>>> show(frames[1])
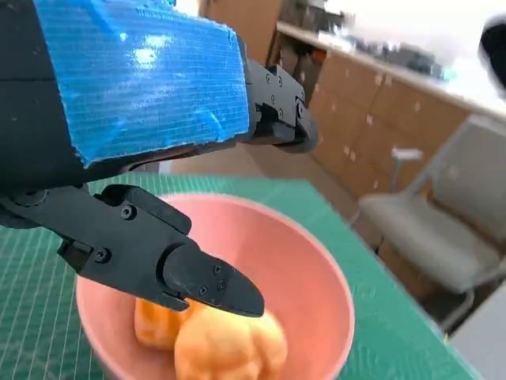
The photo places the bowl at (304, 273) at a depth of twenty-seven centimetres.
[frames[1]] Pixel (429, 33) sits one hundred ninety-three centimetres from the camera.
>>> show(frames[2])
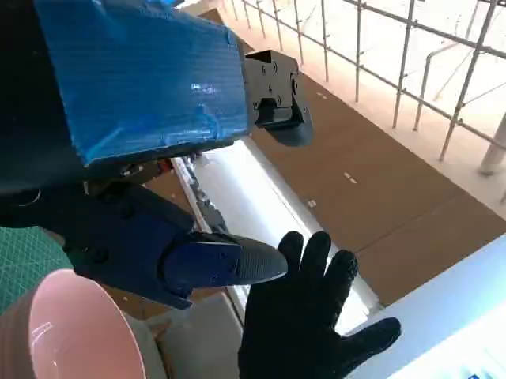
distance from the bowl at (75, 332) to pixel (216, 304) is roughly one hundred twenty-six centimetres
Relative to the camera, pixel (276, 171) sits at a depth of two hundred forty-seven centimetres.
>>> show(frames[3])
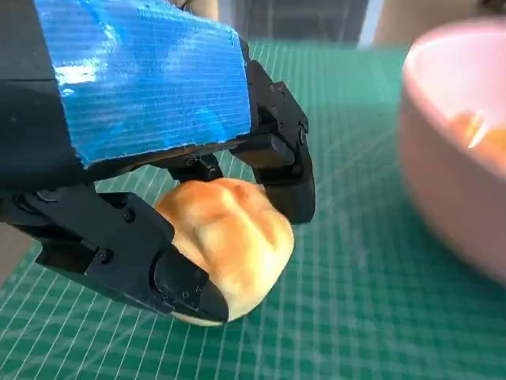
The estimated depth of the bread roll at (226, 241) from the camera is thirteen centimetres.
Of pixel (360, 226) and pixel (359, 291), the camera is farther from pixel (360, 226).
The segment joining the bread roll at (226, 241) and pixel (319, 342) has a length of eight centimetres.
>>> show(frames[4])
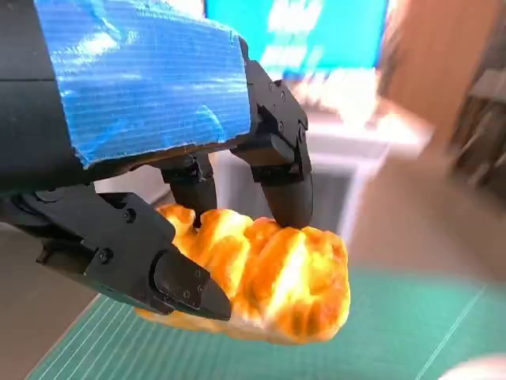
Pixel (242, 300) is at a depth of fourteen centimetres.
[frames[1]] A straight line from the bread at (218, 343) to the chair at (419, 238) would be one hundred seven centimetres long.
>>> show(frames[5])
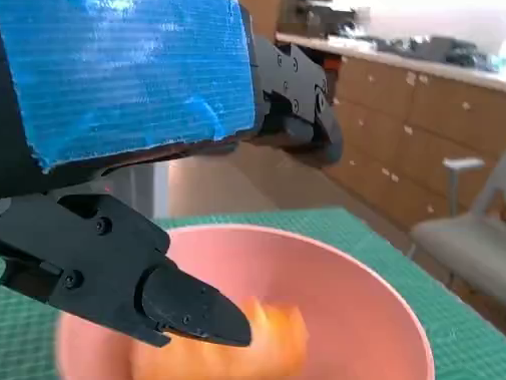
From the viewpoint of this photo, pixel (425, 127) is one hundred eighty-five centimetres away.
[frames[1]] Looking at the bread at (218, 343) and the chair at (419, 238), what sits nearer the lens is the bread.
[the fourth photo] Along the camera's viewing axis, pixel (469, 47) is two hundred seventy-six centimetres out.
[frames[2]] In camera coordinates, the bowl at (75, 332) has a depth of thirty-two centimetres.
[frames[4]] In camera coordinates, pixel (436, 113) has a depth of three hundred seven centimetres.
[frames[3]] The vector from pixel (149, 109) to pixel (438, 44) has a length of twenty centimetres.
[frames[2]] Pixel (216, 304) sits one hundred fifty-two centimetres from the camera.
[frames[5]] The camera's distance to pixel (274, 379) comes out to twenty-one centimetres.
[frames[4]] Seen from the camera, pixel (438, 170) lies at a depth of two hundred seventy-seven centimetres.
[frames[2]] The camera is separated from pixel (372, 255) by one hundred eighty-one centimetres.
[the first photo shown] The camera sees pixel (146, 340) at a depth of twenty centimetres.
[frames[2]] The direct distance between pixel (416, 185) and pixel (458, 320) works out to one hundred thirty-four centimetres.
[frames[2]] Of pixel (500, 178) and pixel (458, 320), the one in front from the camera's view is pixel (458, 320).
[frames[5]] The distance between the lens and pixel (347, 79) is two hundred thirty-eight centimetres.
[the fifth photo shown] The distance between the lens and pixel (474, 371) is thirty-one centimetres.
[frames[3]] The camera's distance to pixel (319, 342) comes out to sixteen centimetres.
